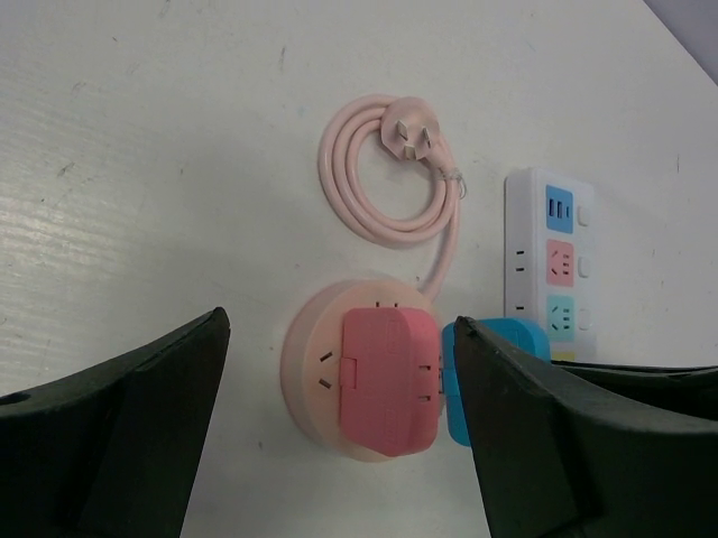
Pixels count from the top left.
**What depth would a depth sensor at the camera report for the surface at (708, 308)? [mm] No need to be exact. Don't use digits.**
five hundred thirty-five millimetres

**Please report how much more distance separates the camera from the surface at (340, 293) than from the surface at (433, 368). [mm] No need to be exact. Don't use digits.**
forty-seven millimetres

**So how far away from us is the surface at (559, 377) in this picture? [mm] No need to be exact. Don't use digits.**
ninety-two millimetres

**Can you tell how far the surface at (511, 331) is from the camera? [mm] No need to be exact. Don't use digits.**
two hundred fourteen millimetres

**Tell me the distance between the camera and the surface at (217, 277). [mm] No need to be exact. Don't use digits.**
two hundred twenty-eight millimetres

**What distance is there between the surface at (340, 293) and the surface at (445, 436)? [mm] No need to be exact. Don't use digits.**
one hundred thirty-eight millimetres

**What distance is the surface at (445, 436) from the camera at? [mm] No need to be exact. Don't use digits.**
two hundred ninety-nine millimetres

